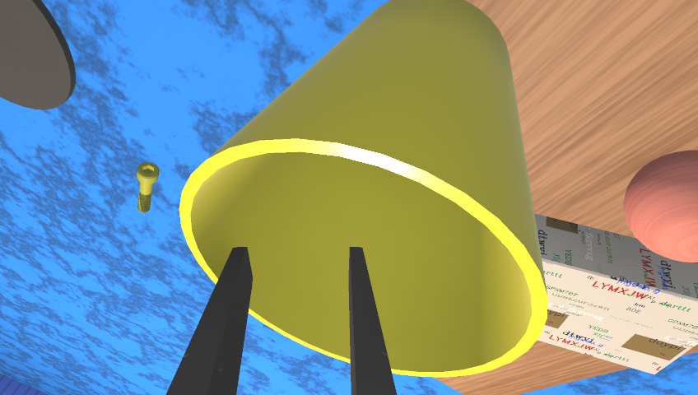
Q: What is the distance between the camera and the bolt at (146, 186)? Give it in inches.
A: 11.0 inches.
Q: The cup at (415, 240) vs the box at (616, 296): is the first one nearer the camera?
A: Yes.
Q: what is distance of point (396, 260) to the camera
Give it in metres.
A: 0.157 metres.
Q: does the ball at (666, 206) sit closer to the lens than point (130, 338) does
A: Yes.
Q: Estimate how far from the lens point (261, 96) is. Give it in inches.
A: 8.3 inches.
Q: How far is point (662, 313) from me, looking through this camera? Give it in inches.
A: 7.5 inches.
